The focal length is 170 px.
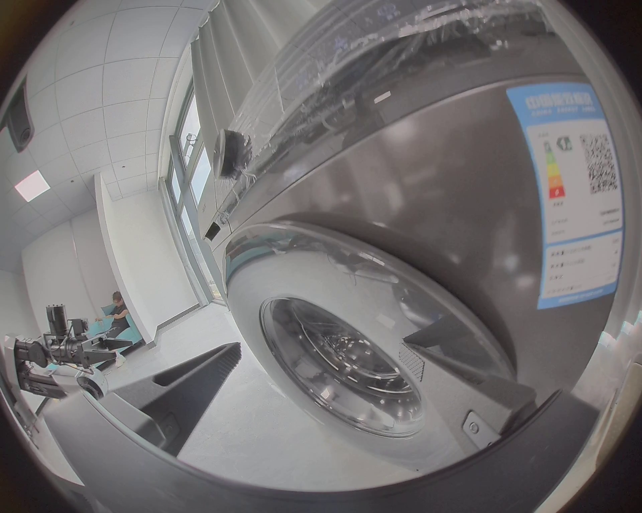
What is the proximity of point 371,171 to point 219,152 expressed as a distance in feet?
0.588

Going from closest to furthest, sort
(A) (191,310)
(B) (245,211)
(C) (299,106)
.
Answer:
(C) (299,106)
(B) (245,211)
(A) (191,310)

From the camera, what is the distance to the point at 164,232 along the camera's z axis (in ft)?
9.133

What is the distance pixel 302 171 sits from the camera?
0.364 ft

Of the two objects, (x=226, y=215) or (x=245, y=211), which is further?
(x=226, y=215)

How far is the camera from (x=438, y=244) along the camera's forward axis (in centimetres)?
7.7

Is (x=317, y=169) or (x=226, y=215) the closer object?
(x=317, y=169)

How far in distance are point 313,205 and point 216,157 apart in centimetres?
15.1

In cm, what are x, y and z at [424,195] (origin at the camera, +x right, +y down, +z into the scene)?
(4.9, -2.9, 7.2)

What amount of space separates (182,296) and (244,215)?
4011 mm

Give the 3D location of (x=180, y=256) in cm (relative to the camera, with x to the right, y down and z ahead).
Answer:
(-289.6, 0.4, 296.2)

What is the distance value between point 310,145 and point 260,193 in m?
0.072

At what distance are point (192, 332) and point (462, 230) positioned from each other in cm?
283.3

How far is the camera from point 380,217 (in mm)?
92

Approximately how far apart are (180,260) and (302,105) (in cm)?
411.5

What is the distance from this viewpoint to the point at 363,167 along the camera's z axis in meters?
0.085

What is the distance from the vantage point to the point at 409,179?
7.4cm

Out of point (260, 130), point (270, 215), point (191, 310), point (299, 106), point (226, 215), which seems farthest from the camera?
point (191, 310)

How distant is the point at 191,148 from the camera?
1562 mm

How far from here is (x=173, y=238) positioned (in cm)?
286.6

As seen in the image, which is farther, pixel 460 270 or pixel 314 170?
pixel 314 170

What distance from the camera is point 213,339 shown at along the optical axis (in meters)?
1.571

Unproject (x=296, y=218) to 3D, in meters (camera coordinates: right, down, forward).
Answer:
(-0.019, -0.029, 0.134)
